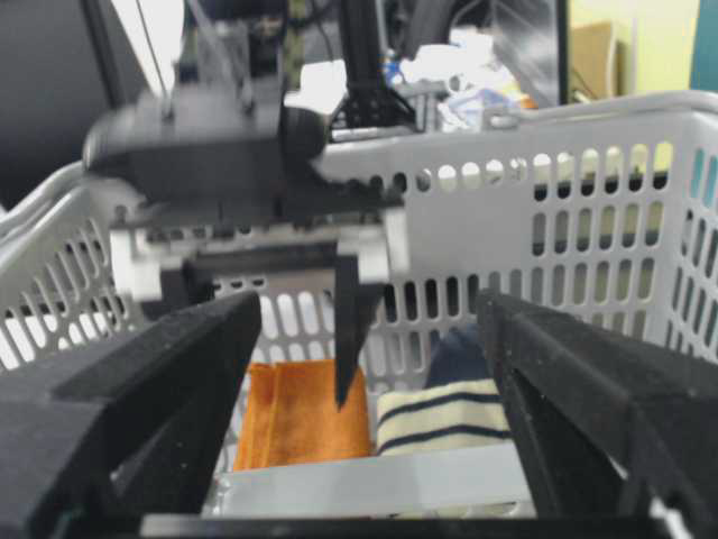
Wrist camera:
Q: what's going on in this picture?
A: dark gripper fingers are reaching into a pale plastic basket with slotted sides. inside are some folded fabric items, including an orange one and a cream one with dark stripes. behind the basket there's a blurry, cluttered background with a yellowish wall on the right.
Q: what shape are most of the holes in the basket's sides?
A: tall rounded slots
Q: How far away from the viewer does the cloth @ (297, 427) sit, in centimetres? Use a full sentence.
A: The z-distance from the camera to the cloth @ (297, 427) is 37.7cm.
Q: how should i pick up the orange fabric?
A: pinch a fold gently and lift straight up
